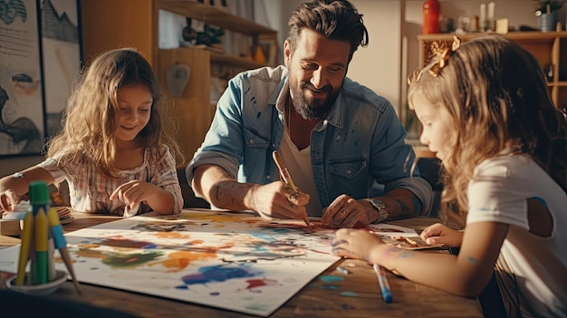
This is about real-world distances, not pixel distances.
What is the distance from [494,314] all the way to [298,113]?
105cm

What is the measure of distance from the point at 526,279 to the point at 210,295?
1.81 ft

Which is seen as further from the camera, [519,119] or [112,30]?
[112,30]

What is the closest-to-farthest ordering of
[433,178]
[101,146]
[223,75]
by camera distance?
[101,146] < [433,178] < [223,75]

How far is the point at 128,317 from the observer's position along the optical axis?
77 centimetres

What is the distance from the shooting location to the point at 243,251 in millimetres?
1078

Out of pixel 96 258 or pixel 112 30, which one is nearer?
pixel 96 258

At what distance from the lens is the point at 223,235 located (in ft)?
4.06

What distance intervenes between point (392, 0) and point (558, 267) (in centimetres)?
417

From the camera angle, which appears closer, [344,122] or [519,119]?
[519,119]

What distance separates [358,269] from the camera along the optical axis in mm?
989

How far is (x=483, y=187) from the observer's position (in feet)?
2.94

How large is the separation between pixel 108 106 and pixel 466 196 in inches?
43.5

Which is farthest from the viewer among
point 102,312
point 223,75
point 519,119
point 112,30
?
point 223,75

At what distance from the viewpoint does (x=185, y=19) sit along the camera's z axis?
3.81 meters

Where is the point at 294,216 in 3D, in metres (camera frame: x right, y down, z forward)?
(0.03, 0.14, 1.37)

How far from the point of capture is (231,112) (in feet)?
6.31

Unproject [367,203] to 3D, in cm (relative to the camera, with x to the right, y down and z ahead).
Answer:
(22, 12, 147)

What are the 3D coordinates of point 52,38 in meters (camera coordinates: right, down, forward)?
(-1.12, -0.59, 2.75)

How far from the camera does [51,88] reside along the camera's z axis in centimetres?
276

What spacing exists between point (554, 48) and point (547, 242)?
4004 millimetres

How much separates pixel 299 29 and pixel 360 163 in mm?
477

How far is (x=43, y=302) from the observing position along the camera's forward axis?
825 mm
